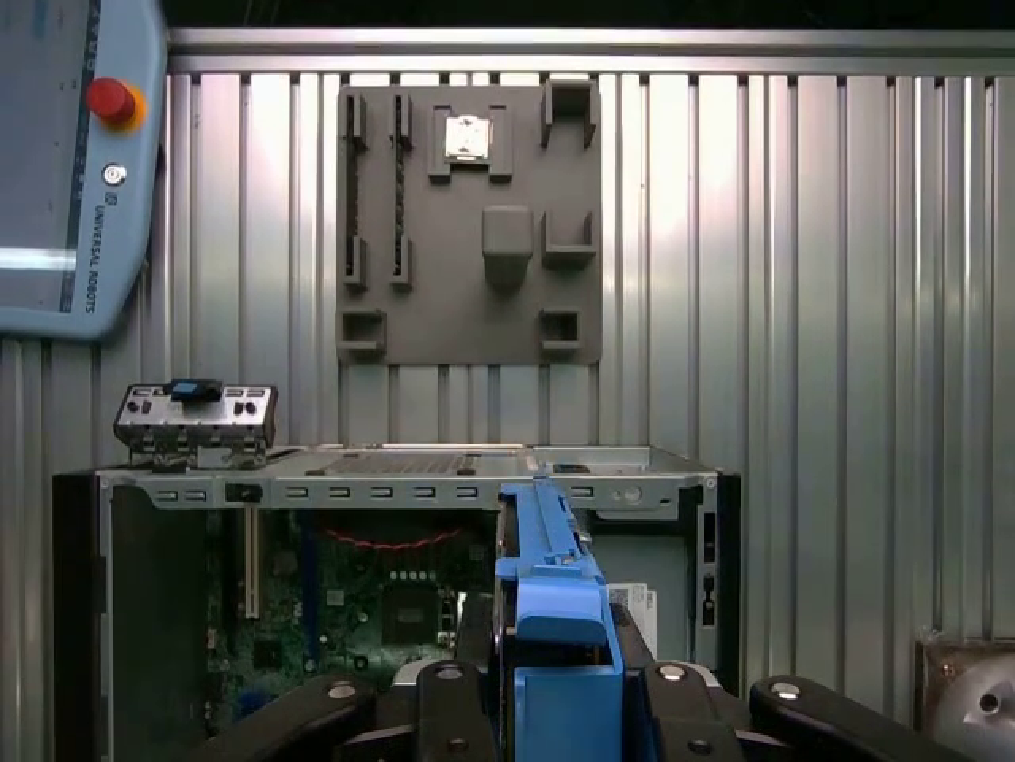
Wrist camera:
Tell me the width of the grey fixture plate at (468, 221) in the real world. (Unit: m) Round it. That'd be about 0.20 m.
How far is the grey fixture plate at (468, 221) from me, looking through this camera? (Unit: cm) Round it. Looks like 49 cm.
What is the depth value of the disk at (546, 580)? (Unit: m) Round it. It's roughly 0.13 m from the lens.
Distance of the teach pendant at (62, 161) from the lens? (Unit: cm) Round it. 47 cm.
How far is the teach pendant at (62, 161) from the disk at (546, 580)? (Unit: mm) It's about 522 mm.
